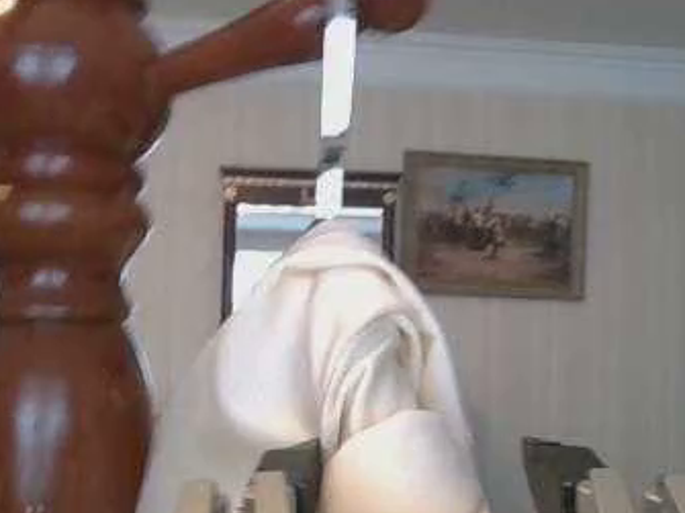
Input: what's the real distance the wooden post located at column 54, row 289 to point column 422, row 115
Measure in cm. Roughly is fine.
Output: 316 cm.
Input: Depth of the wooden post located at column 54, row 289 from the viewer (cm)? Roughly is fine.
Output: 31 cm.
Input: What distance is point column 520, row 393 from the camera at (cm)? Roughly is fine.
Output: 331 cm.
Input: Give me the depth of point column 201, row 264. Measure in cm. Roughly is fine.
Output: 326 cm.
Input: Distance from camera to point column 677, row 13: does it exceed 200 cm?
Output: Yes.
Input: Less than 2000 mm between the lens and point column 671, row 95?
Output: No.
